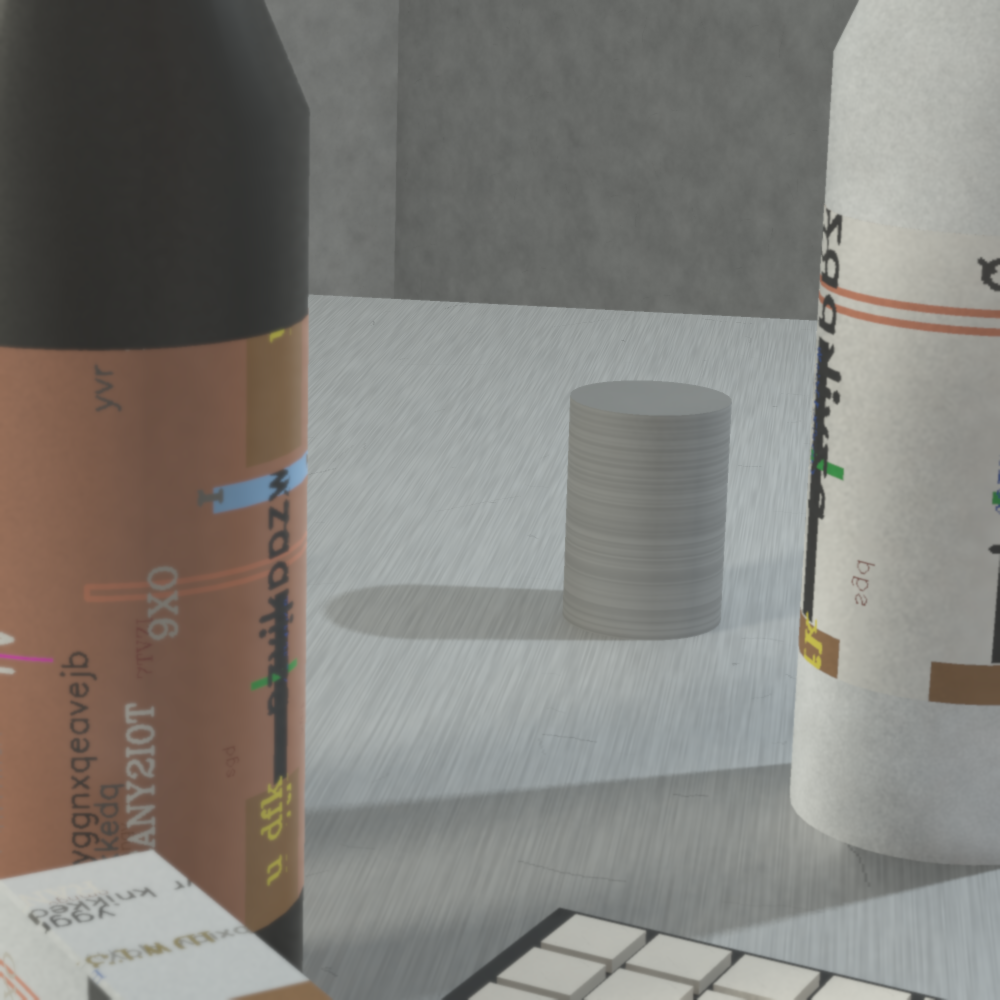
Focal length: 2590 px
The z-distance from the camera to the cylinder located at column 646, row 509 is 0.77 meters.
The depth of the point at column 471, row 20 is 4.66 meters.
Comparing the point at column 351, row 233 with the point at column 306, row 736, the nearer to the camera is the point at column 306, row 736.
